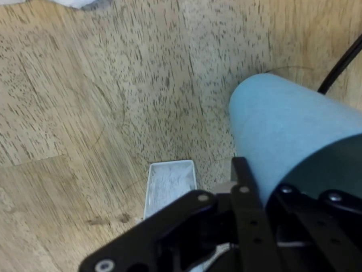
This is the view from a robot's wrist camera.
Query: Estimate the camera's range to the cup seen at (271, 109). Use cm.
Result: 16.1
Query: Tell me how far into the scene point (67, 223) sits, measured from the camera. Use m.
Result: 0.305
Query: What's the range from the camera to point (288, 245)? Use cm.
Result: 9.4
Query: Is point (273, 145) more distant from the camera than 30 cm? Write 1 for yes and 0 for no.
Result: 0
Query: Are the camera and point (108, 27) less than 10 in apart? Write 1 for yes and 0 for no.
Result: 1
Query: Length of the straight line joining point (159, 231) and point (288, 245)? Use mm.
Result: 43
